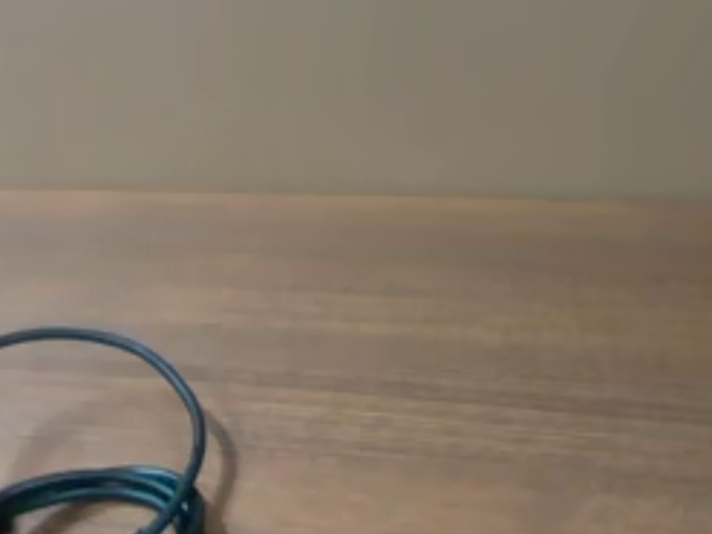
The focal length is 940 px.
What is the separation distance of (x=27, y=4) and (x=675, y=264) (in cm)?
46.8

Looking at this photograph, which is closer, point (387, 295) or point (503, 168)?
point (387, 295)

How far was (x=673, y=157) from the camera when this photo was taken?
0.59m

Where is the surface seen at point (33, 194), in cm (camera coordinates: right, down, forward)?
(-24.2, -5.5, 71.2)

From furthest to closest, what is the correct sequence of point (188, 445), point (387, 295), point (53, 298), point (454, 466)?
1. point (53, 298)
2. point (387, 295)
3. point (188, 445)
4. point (454, 466)

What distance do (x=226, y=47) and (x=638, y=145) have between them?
28.2cm

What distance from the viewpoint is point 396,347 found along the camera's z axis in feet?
1.56

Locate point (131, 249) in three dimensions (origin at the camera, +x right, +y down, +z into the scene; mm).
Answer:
(-145, -12, 612)

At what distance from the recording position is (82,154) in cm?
70.2

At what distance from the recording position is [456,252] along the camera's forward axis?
0.57m

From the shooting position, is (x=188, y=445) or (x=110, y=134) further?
(x=110, y=134)

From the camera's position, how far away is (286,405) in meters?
0.44

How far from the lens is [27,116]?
2.293ft

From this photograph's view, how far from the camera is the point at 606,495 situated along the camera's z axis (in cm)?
36.7

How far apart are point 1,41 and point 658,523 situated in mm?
554

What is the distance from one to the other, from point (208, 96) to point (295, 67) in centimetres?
6.9

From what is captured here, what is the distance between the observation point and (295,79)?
0.63m

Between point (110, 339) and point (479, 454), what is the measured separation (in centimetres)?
20.3

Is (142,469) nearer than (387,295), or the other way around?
(142,469)

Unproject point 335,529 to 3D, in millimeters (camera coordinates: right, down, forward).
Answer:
(-7, 102, 367)

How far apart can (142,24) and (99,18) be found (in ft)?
0.10

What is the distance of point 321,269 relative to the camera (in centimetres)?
56.3

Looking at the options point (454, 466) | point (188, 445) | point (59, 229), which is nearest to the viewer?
point (454, 466)
